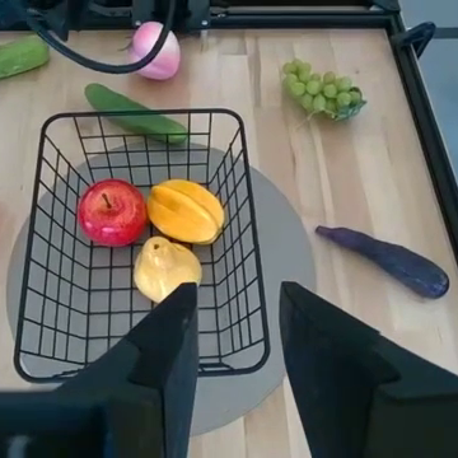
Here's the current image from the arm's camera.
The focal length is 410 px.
**Question:** Which horizontal direction does the smooth yellow pear-like fruit near (167,262) take toward the basket near (82,307) in this image, right or left?
**Answer:** Left.

**Question:** If the gripper has to avoid the basket near (82,307), which way should it move vertically in the image, up or down?
**Answer:** Up.

